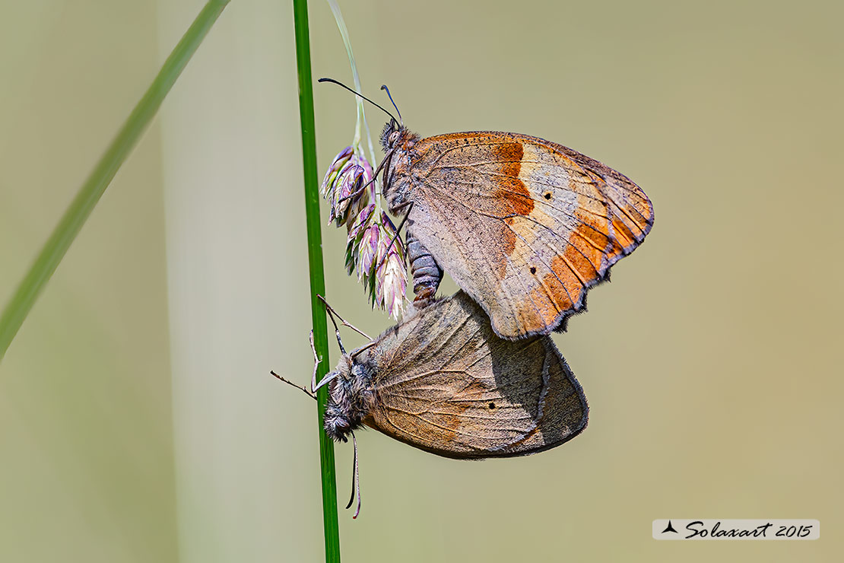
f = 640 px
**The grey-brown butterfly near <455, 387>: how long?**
Approximately 0.030 m

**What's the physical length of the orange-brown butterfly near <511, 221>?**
Approximately 0.035 m

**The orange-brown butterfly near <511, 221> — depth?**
Approximately 0.064 m

